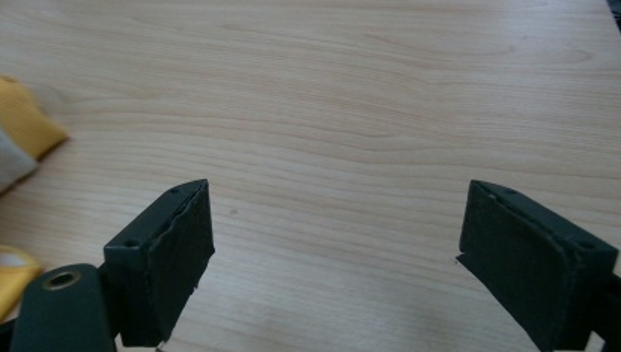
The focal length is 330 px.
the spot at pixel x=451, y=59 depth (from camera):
20.9 centimetres
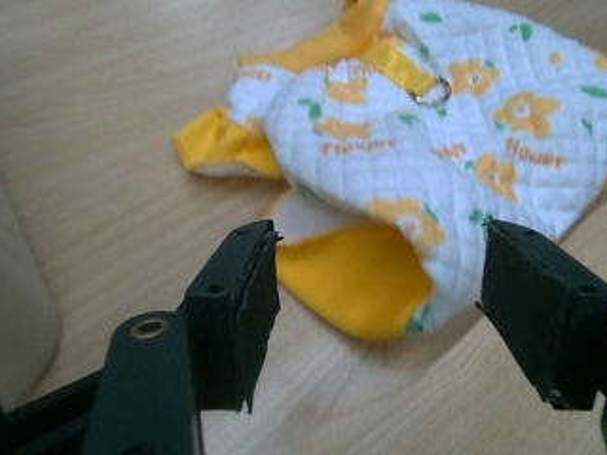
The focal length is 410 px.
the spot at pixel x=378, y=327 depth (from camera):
16.8 centimetres
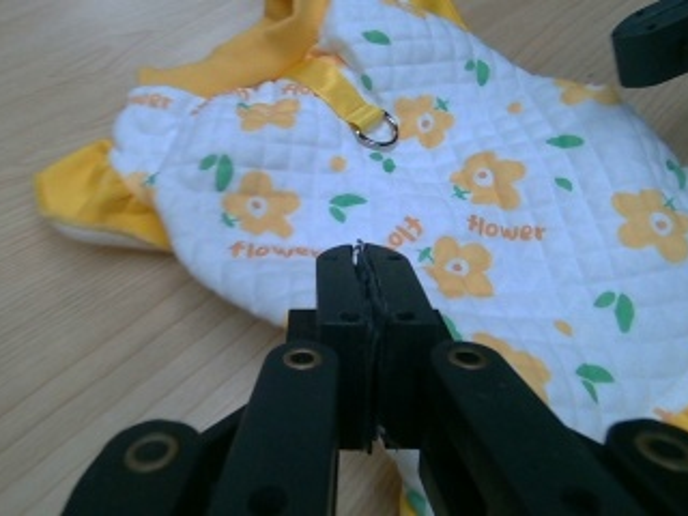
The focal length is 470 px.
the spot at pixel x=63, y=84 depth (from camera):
22.9 centimetres
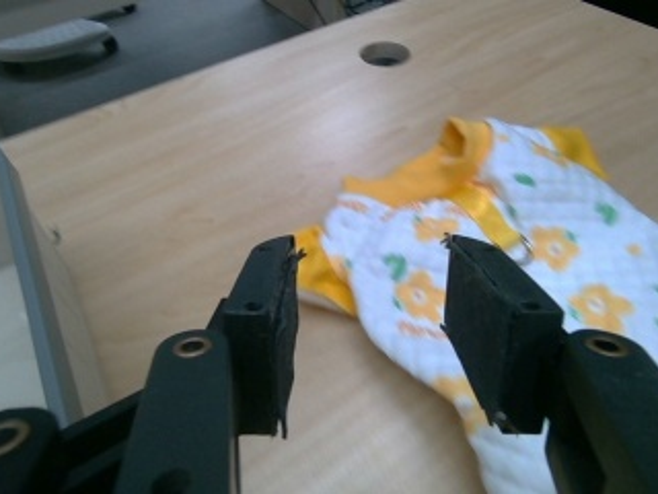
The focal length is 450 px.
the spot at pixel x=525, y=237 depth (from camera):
26.5 centimetres
